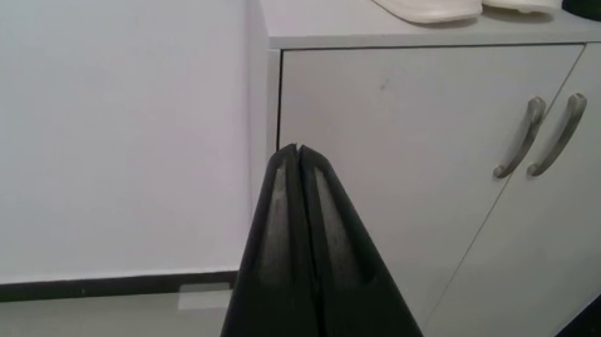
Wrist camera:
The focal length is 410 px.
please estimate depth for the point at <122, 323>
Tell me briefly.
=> Roughly 932 millimeters from the viewpoint.
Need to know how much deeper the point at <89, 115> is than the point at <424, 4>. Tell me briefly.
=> 314 millimeters, approximately.
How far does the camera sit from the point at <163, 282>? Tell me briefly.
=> Estimated at 971 millimeters.
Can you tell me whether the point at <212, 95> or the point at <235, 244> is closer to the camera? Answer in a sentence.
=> The point at <212, 95> is closest.
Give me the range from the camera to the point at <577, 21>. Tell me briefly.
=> Looks like 381 millimeters.
